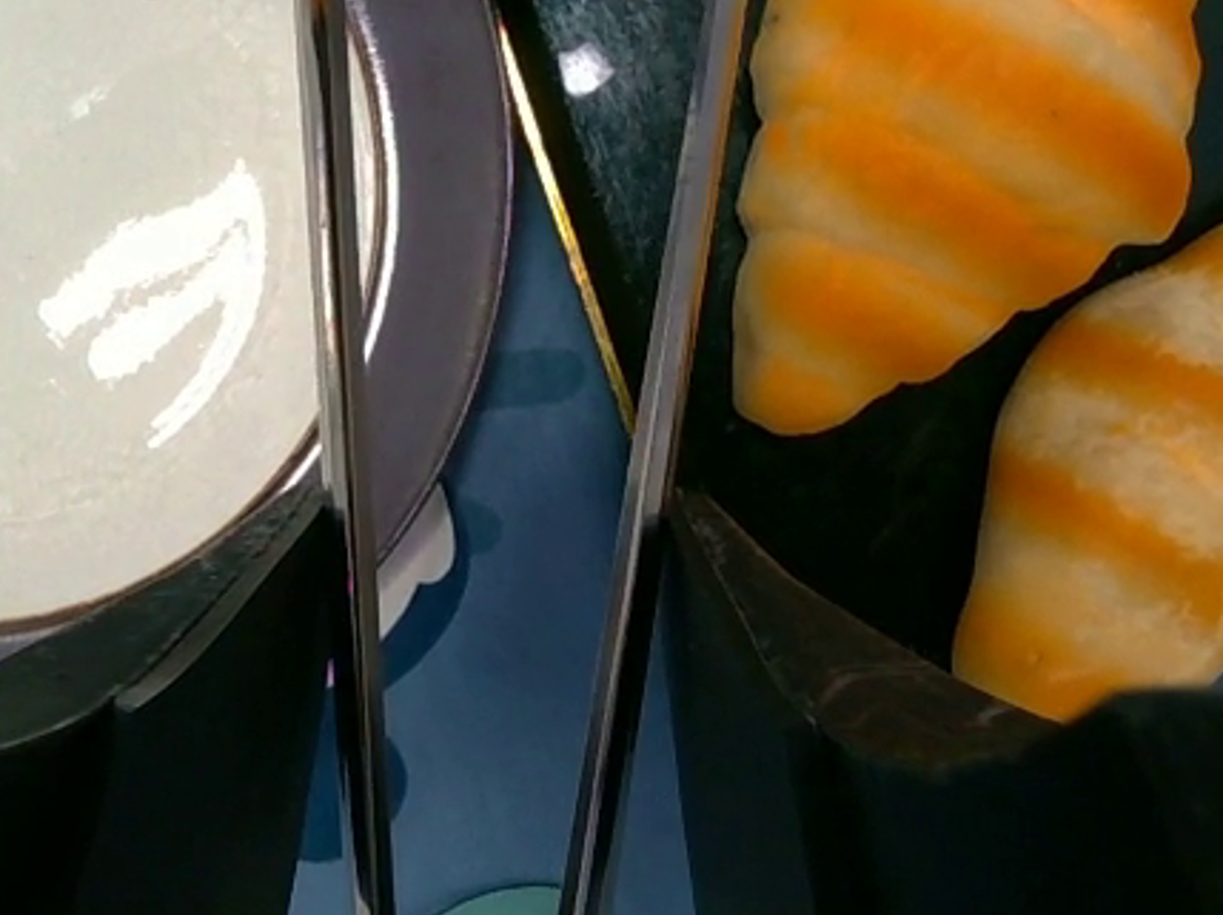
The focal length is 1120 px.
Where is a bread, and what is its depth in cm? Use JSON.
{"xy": [973, 64], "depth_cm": 18.2}
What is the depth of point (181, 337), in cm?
22.2
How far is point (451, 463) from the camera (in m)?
0.225
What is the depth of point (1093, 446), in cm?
19.9
